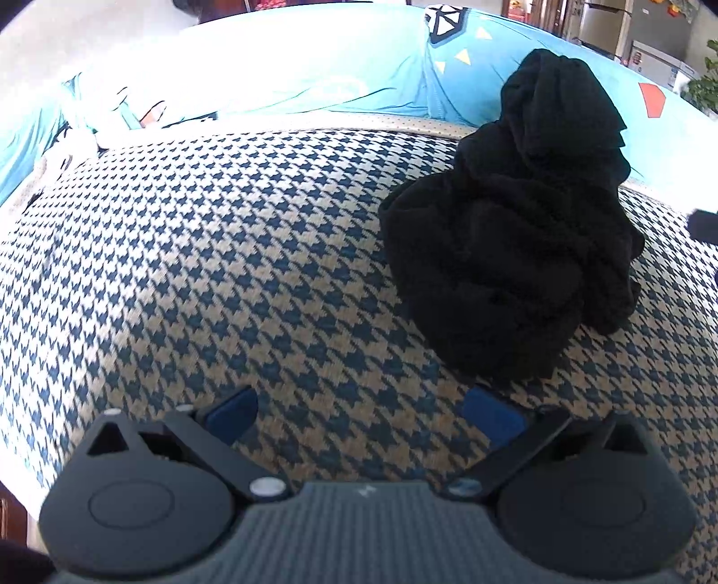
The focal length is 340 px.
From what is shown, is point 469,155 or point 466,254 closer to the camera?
point 466,254

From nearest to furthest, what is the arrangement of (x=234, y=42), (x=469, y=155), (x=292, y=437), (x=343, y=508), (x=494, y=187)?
(x=343, y=508) < (x=292, y=437) < (x=494, y=187) < (x=469, y=155) < (x=234, y=42)

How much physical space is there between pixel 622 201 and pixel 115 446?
50.3 cm

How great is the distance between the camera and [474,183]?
8.75 inches

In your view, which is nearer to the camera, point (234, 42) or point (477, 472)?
point (477, 472)

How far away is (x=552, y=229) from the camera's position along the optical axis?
0.616ft

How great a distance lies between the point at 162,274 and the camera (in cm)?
25.3

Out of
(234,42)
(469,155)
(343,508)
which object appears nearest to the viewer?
(343,508)

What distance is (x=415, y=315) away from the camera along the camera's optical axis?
0.197 m

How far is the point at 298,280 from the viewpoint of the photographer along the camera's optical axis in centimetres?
24.9

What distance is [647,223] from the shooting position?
11.71 inches

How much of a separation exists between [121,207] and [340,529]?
1.395ft

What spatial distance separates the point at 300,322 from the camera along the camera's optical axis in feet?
0.748

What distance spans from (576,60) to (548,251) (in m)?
0.149

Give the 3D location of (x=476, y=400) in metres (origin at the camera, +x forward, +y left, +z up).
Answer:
(0.127, -0.045, -0.037)

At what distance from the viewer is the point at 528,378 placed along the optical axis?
19.9cm

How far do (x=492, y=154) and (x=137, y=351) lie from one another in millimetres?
307

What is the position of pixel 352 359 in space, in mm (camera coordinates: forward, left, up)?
(212, 9, -31)

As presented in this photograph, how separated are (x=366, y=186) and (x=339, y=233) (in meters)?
0.069

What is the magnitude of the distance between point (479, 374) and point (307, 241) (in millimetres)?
171

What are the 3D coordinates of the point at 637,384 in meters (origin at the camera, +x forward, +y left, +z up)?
(0.192, -0.212, -0.058)

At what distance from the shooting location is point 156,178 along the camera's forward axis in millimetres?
341

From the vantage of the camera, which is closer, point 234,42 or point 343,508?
point 343,508
